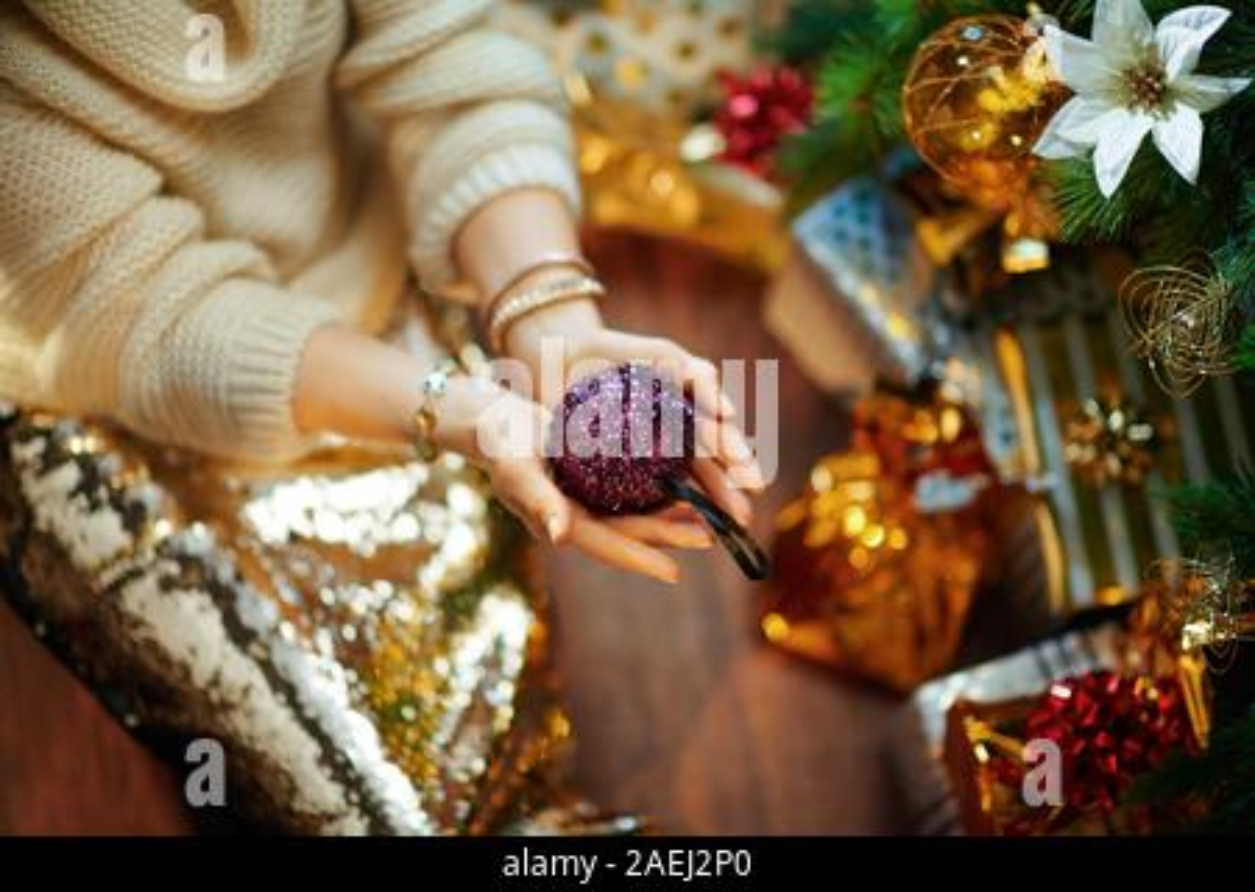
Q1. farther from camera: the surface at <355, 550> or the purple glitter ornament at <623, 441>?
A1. surface at <355, 550>

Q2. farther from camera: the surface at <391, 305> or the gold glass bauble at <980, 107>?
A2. surface at <391, 305>

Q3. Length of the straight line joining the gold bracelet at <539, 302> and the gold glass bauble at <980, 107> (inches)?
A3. 10

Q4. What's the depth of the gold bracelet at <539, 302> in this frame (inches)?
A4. 49

